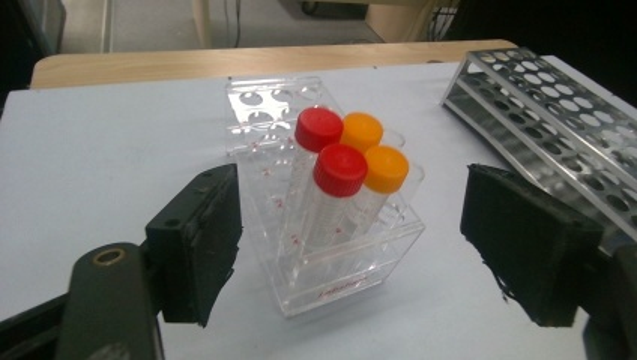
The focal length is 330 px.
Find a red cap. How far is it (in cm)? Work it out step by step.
Location: (341, 164)
Endpoints: (332, 195), (348, 145)
Size in the image = √((348 − 332)² + (195 − 145)²) = 52 px
Real size ≈ 2.2 cm
Distance from the camera = focal length × real size / size in the image = 330 × 2.2 / 52 = 14.0 cm
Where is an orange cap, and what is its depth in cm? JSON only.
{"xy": [388, 164], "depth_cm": 14.3}
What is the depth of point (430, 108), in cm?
40.6
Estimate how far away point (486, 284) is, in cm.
25.2
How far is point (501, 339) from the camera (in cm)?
22.5
